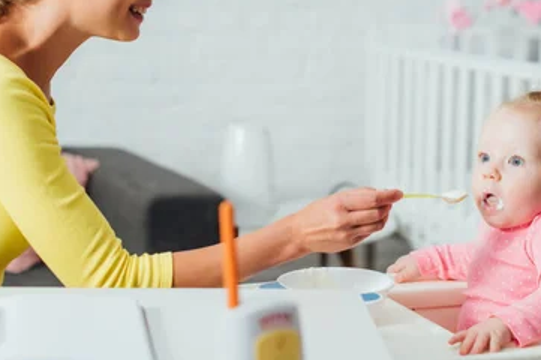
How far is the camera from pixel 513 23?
3.66 m

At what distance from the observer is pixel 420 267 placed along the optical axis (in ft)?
5.19

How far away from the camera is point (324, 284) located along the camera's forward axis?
1.41 metres

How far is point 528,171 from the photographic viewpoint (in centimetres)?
147

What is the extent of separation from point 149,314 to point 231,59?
2.56m

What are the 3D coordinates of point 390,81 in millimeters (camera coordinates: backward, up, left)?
(-3401, 291, -356)

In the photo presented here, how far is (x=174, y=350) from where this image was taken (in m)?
0.98

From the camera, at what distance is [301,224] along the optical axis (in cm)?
135

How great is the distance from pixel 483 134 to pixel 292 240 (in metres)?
0.35

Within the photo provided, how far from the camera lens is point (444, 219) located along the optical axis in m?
2.96

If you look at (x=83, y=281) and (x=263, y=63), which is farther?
(x=263, y=63)

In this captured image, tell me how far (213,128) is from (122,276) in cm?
231

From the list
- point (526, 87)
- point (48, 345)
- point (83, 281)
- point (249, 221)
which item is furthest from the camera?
point (249, 221)

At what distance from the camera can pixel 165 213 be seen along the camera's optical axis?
2.54 metres

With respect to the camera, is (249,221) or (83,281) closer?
(83,281)

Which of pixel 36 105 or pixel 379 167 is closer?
pixel 36 105

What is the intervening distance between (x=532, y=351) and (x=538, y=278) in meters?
0.27

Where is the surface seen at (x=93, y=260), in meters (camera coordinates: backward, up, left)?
(-1.31, -0.09, 0.20)

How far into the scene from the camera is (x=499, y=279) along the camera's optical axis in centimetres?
147

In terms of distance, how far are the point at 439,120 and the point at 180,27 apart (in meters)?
0.89

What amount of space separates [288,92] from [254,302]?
2.84m

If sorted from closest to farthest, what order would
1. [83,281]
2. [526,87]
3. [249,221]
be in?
[83,281], [526,87], [249,221]

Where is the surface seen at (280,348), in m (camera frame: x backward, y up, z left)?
(-0.82, -0.12, -0.01)
